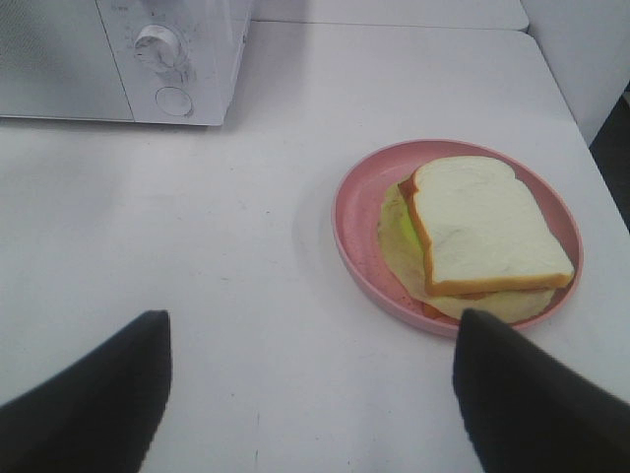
Ignore everything else; how wide is the round button at [173, 101]?
about 35 mm

Ignore everything else; how wide is the sandwich?
about 128 mm

